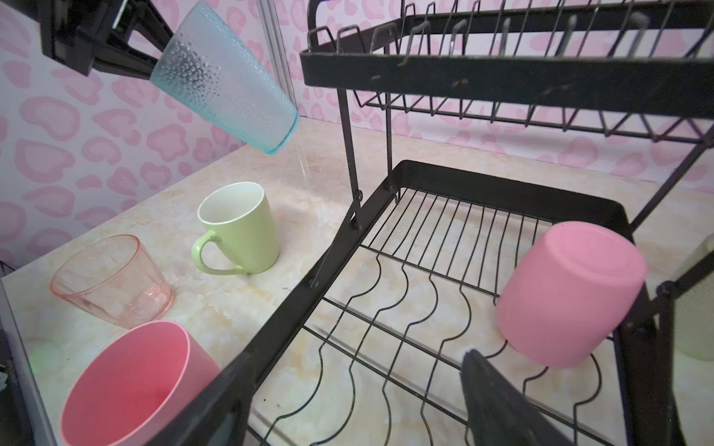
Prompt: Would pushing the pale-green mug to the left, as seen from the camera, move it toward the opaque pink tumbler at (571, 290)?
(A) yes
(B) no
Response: B

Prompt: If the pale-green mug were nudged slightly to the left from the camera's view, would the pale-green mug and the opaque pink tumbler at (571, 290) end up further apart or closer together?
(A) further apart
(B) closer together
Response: A

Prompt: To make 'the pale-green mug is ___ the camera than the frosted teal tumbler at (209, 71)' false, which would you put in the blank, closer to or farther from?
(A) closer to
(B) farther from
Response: A

